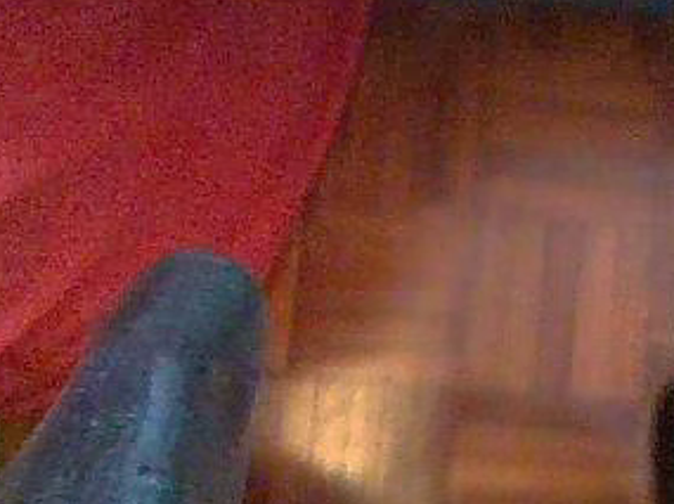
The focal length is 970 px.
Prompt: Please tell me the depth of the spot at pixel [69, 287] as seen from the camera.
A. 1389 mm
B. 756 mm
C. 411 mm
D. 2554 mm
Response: C. 411 mm

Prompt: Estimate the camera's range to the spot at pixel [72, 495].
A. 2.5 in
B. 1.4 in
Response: A. 2.5 in

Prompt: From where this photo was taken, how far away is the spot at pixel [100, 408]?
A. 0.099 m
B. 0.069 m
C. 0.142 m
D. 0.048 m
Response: B. 0.069 m

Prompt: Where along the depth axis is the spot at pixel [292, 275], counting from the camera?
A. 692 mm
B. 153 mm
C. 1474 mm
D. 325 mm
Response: A. 692 mm

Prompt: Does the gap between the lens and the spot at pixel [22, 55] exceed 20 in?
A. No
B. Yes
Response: A. No

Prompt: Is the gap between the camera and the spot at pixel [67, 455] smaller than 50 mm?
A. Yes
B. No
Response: B. No

